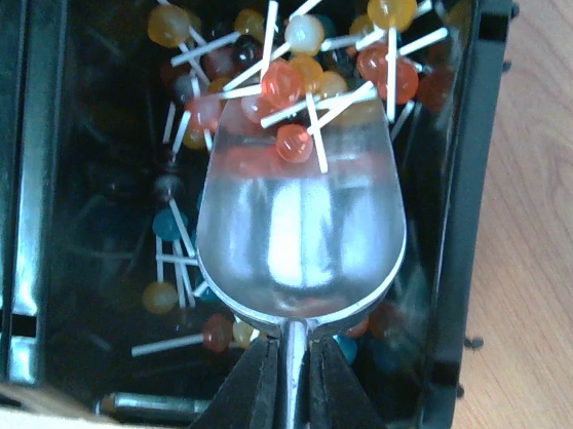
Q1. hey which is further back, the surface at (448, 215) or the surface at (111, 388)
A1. The surface at (111, 388) is farther.

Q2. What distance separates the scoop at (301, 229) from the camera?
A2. About 11.7 cm from the camera.

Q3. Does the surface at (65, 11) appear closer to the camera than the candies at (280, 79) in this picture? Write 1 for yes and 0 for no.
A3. 1

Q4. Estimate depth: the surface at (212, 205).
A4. The surface at (212, 205) sits about 12.4 cm away.

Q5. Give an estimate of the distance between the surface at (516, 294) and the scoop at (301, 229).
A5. approx 12.0 cm

